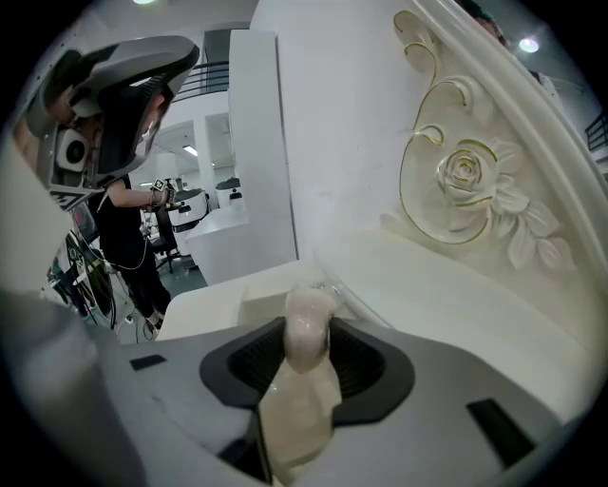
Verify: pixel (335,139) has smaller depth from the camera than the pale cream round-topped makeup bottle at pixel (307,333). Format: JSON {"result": false}
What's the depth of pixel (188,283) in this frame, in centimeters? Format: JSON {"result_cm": 154.5}
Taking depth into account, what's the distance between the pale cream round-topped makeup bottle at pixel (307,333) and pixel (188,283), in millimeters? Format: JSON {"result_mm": 2161}
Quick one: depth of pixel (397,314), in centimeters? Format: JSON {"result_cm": 9.1}
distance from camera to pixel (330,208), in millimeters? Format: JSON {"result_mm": 443}
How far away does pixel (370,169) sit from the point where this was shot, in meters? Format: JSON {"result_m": 0.257}
